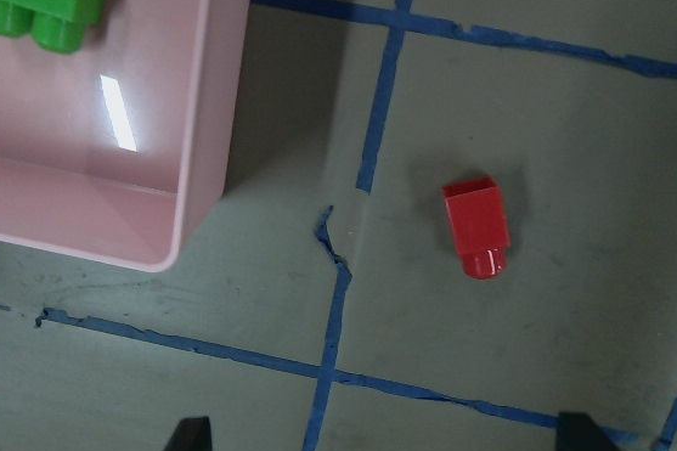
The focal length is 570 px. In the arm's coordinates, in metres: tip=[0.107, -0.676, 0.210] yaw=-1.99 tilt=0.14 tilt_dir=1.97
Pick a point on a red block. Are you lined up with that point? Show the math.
Red block: pixel (475, 206)
Going straight down, the gripper lands at: (388, 245)
Error right in the image ≈ 0.050 m
Error up in the image ≈ 0.032 m
Image right, in the arm's axes = (cos(yaw), sin(yaw)) = (cos(-1.99), sin(-1.99)) = (-0.407, -0.913)
Image up, in the arm's axes = (-sin(yaw), cos(yaw)) = (0.913, -0.407)
Move = error right · image right + error up · image up = 0.050 · (-0.407, -0.913) + 0.032 · (0.913, -0.407) = (0.009, -0.059) m
Target = tip + move = (0.107, -0.676) + (0.009, -0.059) = (0.116, -0.735) m
Distance to move = √(0.009² + (-0.059)²) = 0.060 m
Lined up (within 0.02 m)? 0.060 ≥ 0.02, so no
